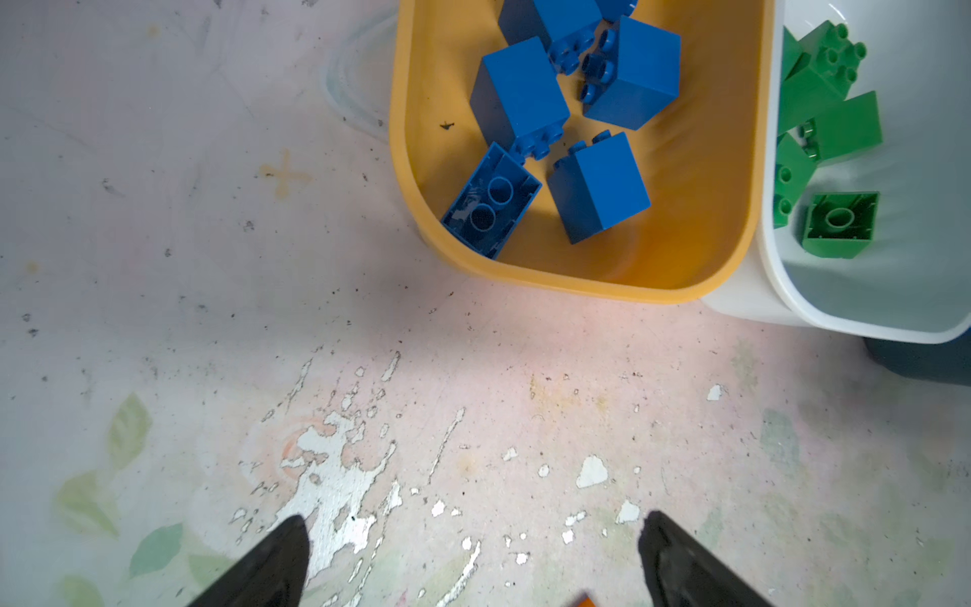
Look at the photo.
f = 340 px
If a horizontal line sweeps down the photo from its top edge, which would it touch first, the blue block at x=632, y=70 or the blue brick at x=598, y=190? the blue block
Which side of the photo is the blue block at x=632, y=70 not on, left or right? left
